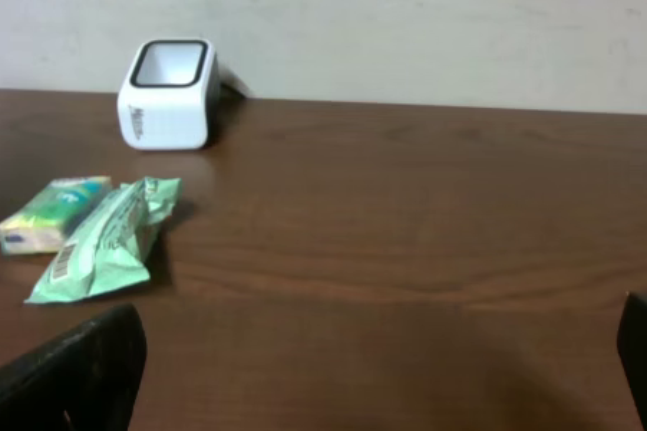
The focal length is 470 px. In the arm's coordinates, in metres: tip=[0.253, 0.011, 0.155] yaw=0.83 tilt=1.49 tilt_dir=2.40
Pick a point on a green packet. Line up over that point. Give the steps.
Green packet: pixel (98, 262)
Spot straight below the gripper: below the picture
Gap right in the picture ≈ -0.177 m
Gap up in the picture ≈ 0.165 m
Picture right, in the arm's axes = (cos(yaw), sin(yaw)) = (cos(0.83), sin(0.83)) = (0.675, 0.738)
Picture up, in the arm's axes = (-sin(yaw), cos(yaw)) = (-0.738, 0.675)
Move = gap right × picture right + gap up × picture up = -0.177 × (0.675, 0.738) + 0.165 × (-0.738, 0.675) = (-0.241, -0.019) m
Target = tip + move = (0.253, 0.011) + (-0.241, -0.019) = (0.012, -0.008) m
Distance to move = √((-0.241)² + (-0.019)²) = 0.242 m
Lined up before the move (within 0.02 m)? 0.242 ≥ 0.02, so no
